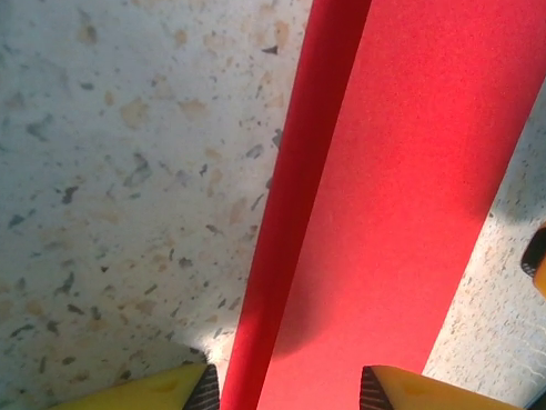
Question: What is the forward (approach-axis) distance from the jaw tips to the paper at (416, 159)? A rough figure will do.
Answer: 4 cm

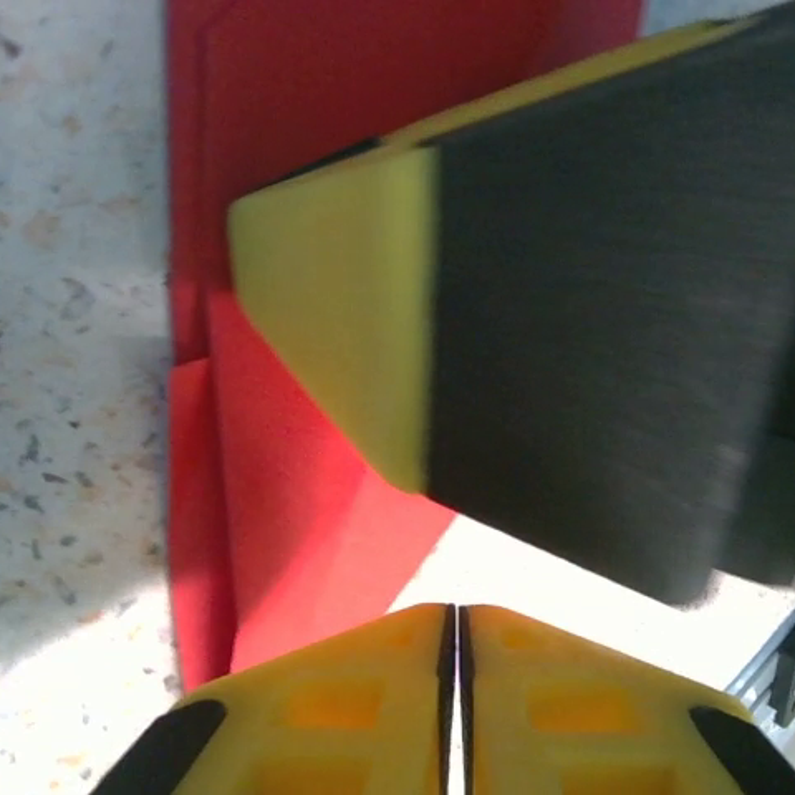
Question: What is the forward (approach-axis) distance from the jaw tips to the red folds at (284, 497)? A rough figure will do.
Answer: 2 cm

